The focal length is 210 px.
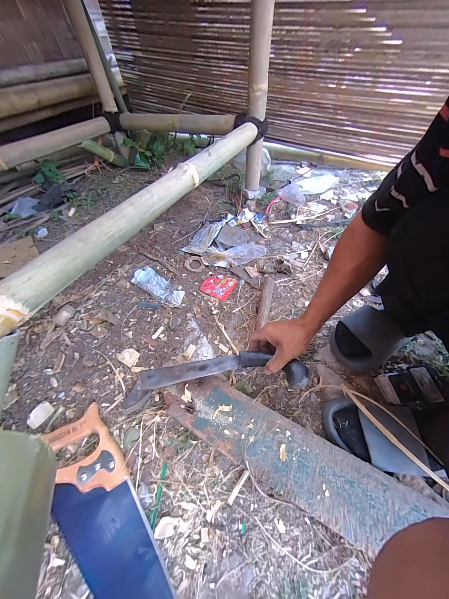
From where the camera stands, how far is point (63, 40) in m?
0.996

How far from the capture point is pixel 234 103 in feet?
3.392

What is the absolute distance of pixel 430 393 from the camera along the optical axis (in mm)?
441

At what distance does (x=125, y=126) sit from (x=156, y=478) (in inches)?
57.86

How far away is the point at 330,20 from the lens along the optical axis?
70.5 centimetres

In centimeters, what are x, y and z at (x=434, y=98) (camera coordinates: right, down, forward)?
(75.8, -72.4, 75.2)

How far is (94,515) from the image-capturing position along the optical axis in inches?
14.50

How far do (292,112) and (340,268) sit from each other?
0.985m

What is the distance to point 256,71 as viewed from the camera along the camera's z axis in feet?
3.078

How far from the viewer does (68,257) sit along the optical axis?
359 mm

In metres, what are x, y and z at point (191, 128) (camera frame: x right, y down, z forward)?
(-0.148, -0.770, 0.940)

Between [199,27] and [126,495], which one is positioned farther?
[199,27]

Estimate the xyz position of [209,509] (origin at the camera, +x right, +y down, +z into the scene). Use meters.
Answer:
(-0.028, 0.378, 0.376)

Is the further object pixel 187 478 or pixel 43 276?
pixel 187 478

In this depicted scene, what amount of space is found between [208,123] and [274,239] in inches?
21.64

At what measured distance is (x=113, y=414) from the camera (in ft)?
1.554

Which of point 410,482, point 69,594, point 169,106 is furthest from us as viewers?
point 169,106

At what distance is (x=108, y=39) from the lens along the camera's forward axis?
1.113m

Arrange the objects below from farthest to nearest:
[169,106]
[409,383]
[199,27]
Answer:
1. [169,106]
2. [199,27]
3. [409,383]

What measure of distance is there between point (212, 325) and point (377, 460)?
0.445 m

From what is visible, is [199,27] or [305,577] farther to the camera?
[199,27]

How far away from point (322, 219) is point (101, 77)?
4.127ft

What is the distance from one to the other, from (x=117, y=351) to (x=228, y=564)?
47.1 centimetres
